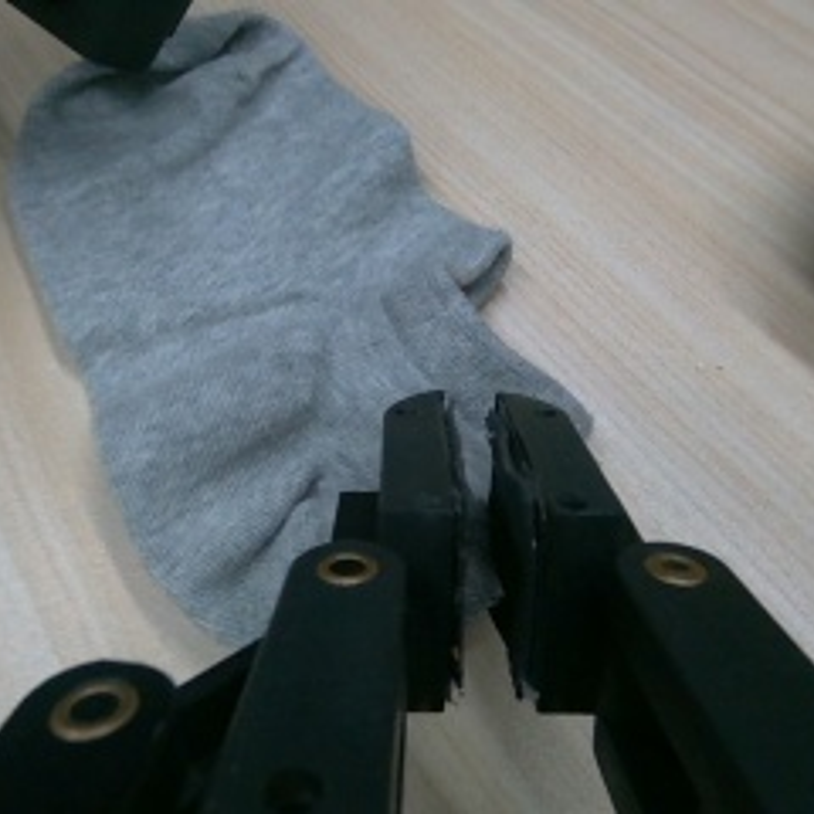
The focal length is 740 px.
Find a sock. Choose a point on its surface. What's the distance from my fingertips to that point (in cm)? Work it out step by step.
Where the fingertips would meet: at (464, 449), depth ≈ 11.2 cm
Sock: at (266, 279), depth ≈ 13.6 cm
Ahead = object depth - fingertip depth = 13.6 - 11.2 = 2.4 cm
Right of the fingertips ≈ -3.4 cm
Down from the fingertips ≈ -3.0 cm
Straight-line distance = sqrt(ahead^2 + right^2 + down^2) = sqrt(2.4^2 + (-3.4)^2 + (-3.0)^2) = 5.1 cm
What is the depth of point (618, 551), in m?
0.072
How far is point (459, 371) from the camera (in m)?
0.116
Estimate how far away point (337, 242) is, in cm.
14.1
